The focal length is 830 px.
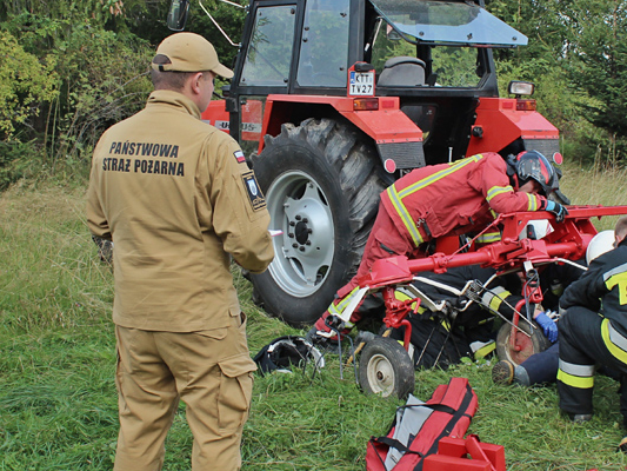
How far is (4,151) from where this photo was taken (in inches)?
404

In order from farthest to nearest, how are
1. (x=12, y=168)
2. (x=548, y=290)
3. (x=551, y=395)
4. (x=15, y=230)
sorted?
(x=12, y=168)
(x=15, y=230)
(x=548, y=290)
(x=551, y=395)

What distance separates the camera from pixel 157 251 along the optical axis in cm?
259

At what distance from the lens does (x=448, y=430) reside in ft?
12.2

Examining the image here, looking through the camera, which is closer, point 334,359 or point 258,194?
point 258,194

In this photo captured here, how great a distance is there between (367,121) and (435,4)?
128 centimetres

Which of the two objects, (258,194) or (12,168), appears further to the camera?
(12,168)

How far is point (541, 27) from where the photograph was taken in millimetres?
14321

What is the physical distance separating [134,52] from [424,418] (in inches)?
351

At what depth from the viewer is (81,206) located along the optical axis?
26.6 ft

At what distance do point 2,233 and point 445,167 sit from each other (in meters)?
4.20

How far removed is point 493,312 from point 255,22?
9.33 feet

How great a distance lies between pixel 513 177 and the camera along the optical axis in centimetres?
541

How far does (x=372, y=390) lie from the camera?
14.8ft

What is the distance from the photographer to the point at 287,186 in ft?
19.5

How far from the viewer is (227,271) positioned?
107 inches

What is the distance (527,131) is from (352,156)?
1394mm

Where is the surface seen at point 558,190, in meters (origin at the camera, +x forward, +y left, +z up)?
(5.46, -1.56, 0.29)

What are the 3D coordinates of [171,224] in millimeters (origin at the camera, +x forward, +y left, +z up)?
(2565, 447, 35)

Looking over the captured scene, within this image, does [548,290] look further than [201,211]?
Yes

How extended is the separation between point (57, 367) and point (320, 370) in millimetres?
1540

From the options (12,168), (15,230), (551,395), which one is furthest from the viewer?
(12,168)

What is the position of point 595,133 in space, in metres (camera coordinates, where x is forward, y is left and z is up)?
(11.25, -3.71, 1.34)
